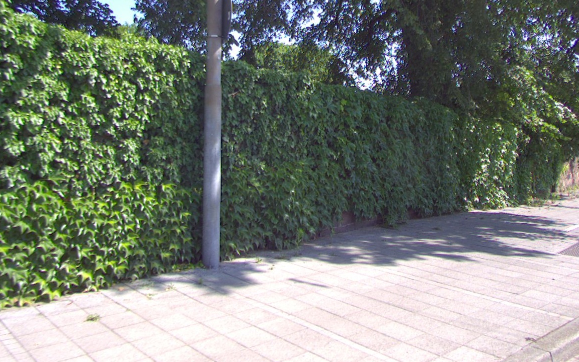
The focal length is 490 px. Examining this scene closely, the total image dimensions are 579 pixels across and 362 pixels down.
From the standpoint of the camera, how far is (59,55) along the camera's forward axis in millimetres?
4318

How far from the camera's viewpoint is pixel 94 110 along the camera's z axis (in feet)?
15.3

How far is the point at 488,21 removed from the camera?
21.7m

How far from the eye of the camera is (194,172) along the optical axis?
5.75 meters

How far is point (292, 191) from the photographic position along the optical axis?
23.2ft

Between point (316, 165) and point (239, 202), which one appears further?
point (316, 165)

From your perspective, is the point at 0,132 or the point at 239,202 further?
the point at 239,202

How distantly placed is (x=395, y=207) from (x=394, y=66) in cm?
362

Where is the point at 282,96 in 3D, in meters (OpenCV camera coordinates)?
(-0.10, -1.11, 6.69)

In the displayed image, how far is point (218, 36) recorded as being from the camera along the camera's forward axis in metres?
15.2

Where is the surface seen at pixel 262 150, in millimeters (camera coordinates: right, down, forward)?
(-365, -391, 6648)

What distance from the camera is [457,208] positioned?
1061cm

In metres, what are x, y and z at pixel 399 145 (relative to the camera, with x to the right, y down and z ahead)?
(1.98, -0.62, 9.06)

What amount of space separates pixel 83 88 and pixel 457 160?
828 cm

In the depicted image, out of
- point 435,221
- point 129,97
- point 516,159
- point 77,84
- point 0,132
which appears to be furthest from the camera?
point 516,159

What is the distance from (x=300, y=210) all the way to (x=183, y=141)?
2140mm

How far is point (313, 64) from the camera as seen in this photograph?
17.8 metres

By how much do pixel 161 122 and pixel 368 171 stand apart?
4087 millimetres

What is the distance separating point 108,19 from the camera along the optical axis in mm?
6360

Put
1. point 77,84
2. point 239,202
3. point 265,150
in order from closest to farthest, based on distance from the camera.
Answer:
point 77,84 → point 239,202 → point 265,150

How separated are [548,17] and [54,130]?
8.49m

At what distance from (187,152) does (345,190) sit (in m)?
3.04

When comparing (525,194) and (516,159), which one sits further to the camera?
(525,194)
